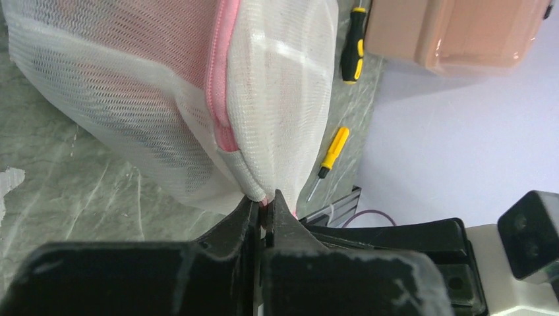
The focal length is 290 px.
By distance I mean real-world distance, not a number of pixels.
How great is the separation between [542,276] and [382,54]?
37.5 centimetres

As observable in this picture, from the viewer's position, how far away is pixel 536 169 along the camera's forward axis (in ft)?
1.677

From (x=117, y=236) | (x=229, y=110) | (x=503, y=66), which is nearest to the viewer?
(x=229, y=110)

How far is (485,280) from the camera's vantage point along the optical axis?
17.2 cm

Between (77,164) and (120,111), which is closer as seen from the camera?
(120,111)

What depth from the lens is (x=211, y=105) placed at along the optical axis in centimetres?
10.6

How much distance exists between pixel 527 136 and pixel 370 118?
11.00 inches

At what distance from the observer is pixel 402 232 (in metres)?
0.187

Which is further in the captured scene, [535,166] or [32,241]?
[535,166]

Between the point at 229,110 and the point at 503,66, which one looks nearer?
the point at 229,110

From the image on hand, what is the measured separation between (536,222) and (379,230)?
84 millimetres

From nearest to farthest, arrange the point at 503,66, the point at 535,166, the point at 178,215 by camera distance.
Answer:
the point at 178,215, the point at 503,66, the point at 535,166

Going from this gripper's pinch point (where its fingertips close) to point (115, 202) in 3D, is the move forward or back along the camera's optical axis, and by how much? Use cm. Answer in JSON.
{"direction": "forward", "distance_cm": 5.7}

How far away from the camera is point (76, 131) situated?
17.3 centimetres

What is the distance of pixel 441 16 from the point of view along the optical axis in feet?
1.239

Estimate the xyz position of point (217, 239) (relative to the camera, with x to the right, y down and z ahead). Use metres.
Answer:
(-0.018, 0.023, 0.081)

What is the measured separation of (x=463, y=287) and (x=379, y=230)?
0.178ft

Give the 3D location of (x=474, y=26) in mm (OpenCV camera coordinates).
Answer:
(254, -174, 364)

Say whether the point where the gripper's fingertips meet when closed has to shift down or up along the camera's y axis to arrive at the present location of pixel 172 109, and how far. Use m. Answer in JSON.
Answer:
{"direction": "up", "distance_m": 0.039}

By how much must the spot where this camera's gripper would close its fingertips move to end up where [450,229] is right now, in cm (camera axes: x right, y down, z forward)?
(11.6, 2.7, 3.2)

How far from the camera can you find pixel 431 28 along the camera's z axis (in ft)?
1.265

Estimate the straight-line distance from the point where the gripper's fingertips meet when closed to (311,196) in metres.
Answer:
0.343

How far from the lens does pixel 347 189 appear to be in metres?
0.637

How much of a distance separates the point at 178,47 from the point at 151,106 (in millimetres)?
27

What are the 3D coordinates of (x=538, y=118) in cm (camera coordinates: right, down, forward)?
(46.4, -7.3, 50.3)

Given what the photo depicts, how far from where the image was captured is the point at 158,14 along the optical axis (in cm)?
10.9
